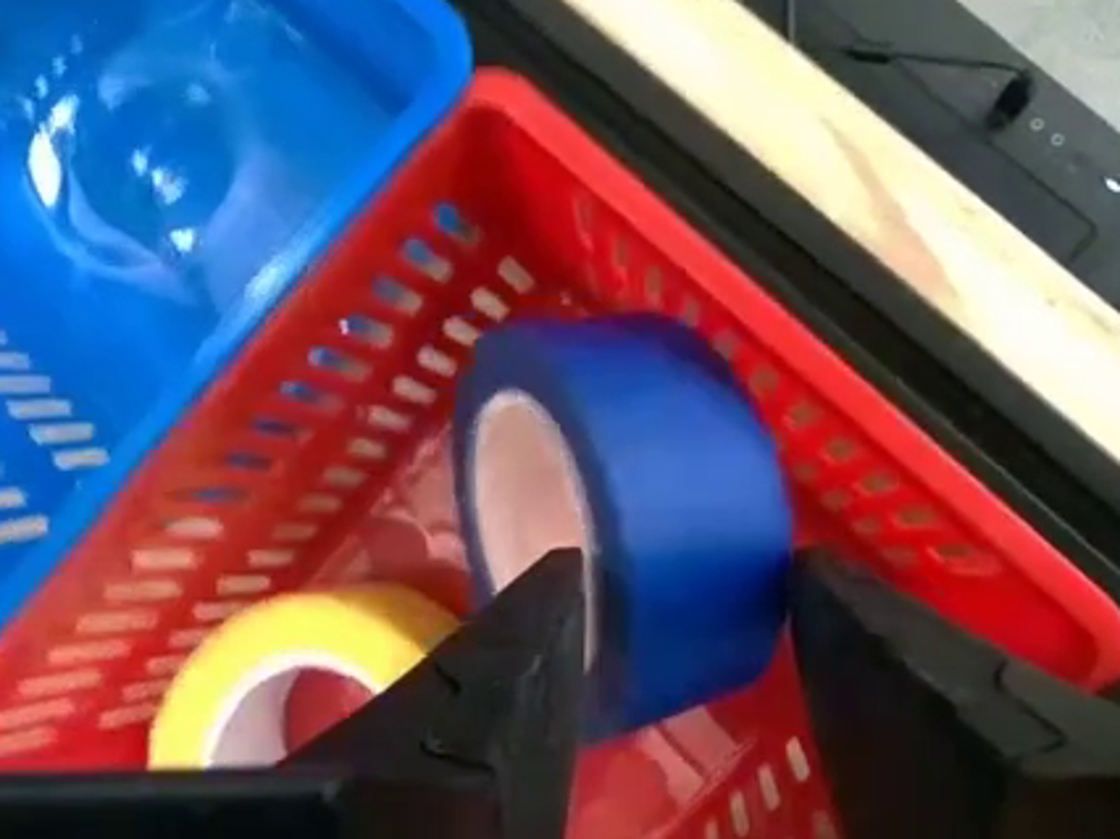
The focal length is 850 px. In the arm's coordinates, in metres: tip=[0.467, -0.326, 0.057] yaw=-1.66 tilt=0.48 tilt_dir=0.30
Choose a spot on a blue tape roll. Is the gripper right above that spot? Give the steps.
Blue tape roll: pixel (616, 451)
Where the gripper would land: (699, 577)
Error right in the image ~ -0.008 m
Error up in the image ~ 0.015 m
Image right, in the arm's axes = (cos(yaw), sin(yaw)) = (cos(-1.66), sin(-1.66)) = (-0.089, -0.996)
Image up, in the arm's axes = (-sin(yaw), cos(yaw)) = (0.996, -0.089)
Move = error right * image right + error up * image up = -0.008 * (-0.089, -0.996) + 0.015 * (0.996, -0.089) = (0.016, 0.007) m
Target = tip + move = (0.467, -0.326) + (0.016, 0.007) = (0.483, -0.319) m
Distance to move = sqrt(0.016**2 + 0.007**2) = 0.017 m
Lined up (within 0.02 m)? 0.017 < 0.02, so yes
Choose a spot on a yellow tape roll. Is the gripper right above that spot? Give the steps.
Yellow tape roll: pixel (358, 632)
Where the gripper would land: (699, 577)
Error right in the image ~ -0.060 m
Error up in the image ~ -0.013 m
Image right, in the arm's axes = (cos(yaw), sin(yaw)) = (cos(-1.66), sin(-1.66)) = (-0.089, -0.996)
Image up, in the arm's axes = (-sin(yaw), cos(yaw)) = (0.996, -0.089)
Move = error right * image right + error up * image up = -0.060 * (-0.089, -0.996) + (-0.013) * (0.996, -0.089) = (-0.008, 0.061) m
Target = tip + move = (0.467, -0.326) + (-0.008, 0.061) = (0.459, -0.265) m
Distance to move = sqrt((-0.008)**2 + 0.061**2) = 0.062 m
Lined up (within 0.02 m)? 0.062 >= 0.02, so no
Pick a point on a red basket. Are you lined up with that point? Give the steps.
Red basket: pixel (290, 495)
Where the gripper would land: (699, 577)
Error right in the image ~ -0.074 m
Error up in the image ~ 0.010 m
Image right, in the arm's axes = (cos(yaw), sin(yaw)) = (cos(-1.66), sin(-1.66)) = (-0.089, -0.996)
Image up, in the arm's axes = (-sin(yaw), cos(yaw)) = (0.996, -0.089)
Move = error right * image right + error up * image up = -0.074 * (-0.089, -0.996) + 0.010 * (0.996, -0.089) = (0.017, 0.073) m
Target = tip + move = (0.467, -0.326) + (0.017, 0.073) = (0.484, -0.253) m
Distance to move = sqrt(0.017**2 + 0.073**2) = 0.075 m
Lined up (within 0.02 m)? 0.075 >= 0.02, so no
